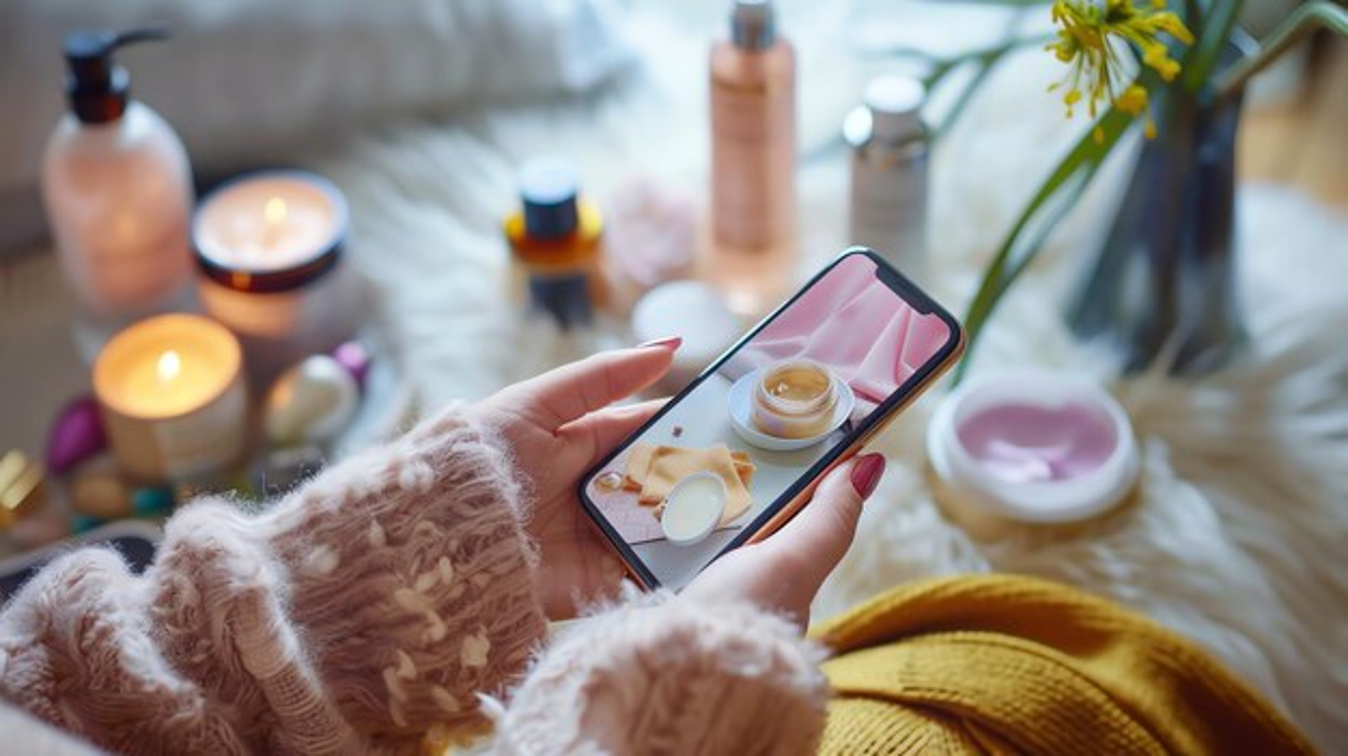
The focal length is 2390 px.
Does the pink lotion bottle near (117,192) stretch wider than 170 millimetres?
Options: Yes | No
No
Can you tell me whether the smartphone or the pink lotion bottle near (117,192) is closer to the camera?
Options: the smartphone | the pink lotion bottle
the smartphone
Edge to edge, how wide is the smartphone?
Options: 92 millimetres | 64 millimetres | 44 millimetres | 132 millimetres
64 millimetres
What distance separates the bottle cap near (100,72) from the camera?
Options: 9680 millimetres | 2335 millimetres | 4754 millimetres | 1147 millimetres
1147 millimetres
What would you say the width of the candle in glass jar near (276,266) is?
Options: 33 millimetres | 73 millimetres
73 millimetres
How wide is the bottle cap near (100,72) from the gripper's point of view?
Options: 21 millimetres | 45 millimetres | 31 millimetres | 66 millimetres
45 millimetres
Please estimate the real-world length of the smartphone, taking its longest visible dimension.
Options: 162 millimetres | 240 millimetres
162 millimetres
Estimate the camera's range to the candle in glass jar near (276,266).
Options: 342 millimetres | 1192 millimetres | 639 millimetres
1192 millimetres
